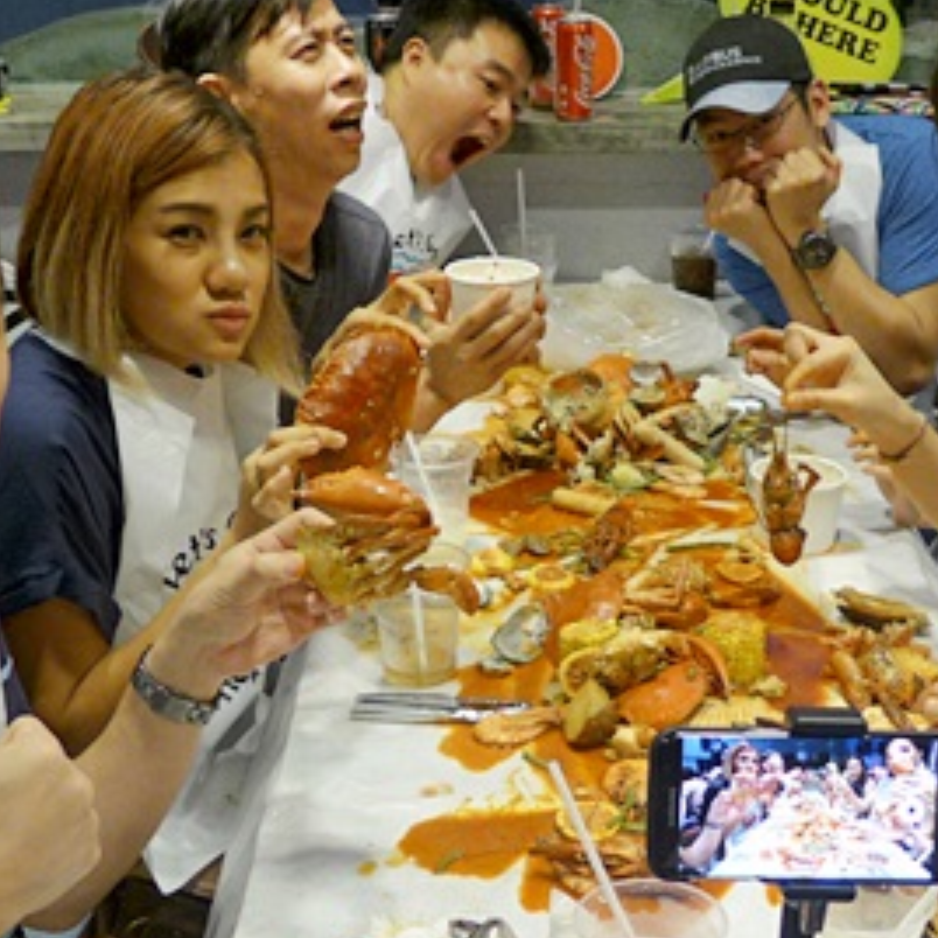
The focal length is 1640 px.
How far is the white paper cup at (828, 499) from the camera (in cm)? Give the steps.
Edge pixels: (821, 457), (827, 550)
Actual size: about 18.4 cm
Size in pixels = sqrt((827 - 821)^2 + (550 - 457)^2) = 93 px
Distance = focal length * actual size / size in pixels = 1640 * 18.4 / 93 = 324.5 cm
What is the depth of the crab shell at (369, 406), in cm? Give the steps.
Edge pixels: (363, 317), (363, 469)
Actual size: about 24.2 cm
Size in pixels = 469 - 317 = 152 px
Distance = focal length * actual size / size in pixels = 1640 * 24.2 / 152 = 261.1 cm
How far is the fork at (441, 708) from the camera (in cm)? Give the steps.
Edge pixels: (352, 706), (529, 710)
Actual size: about 27.6 cm
Size in pixels = sqrt((529 - 352)^2 + (710 - 706)^2) = 177 px
Distance = focal length * actual size / size in pixels = 1640 * 27.6 / 177 = 255.7 cm
